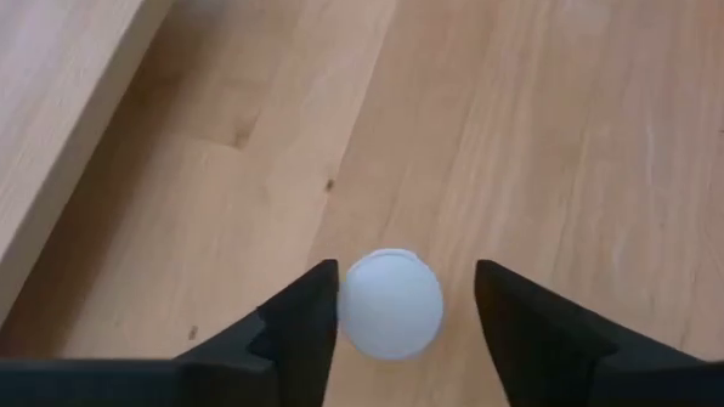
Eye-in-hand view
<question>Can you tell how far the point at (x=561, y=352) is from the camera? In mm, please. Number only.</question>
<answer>65</answer>
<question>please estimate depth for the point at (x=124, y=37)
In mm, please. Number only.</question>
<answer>156</answer>
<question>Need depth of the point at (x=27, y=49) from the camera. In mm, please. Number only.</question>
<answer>162</answer>
